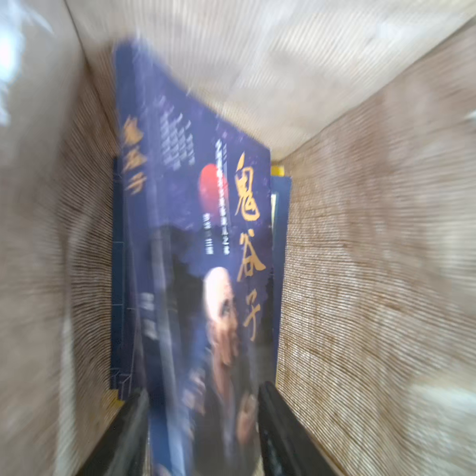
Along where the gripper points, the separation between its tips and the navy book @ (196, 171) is 5.4 cm.
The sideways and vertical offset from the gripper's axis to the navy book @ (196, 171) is 0.3 cm left and 6.2 cm up.
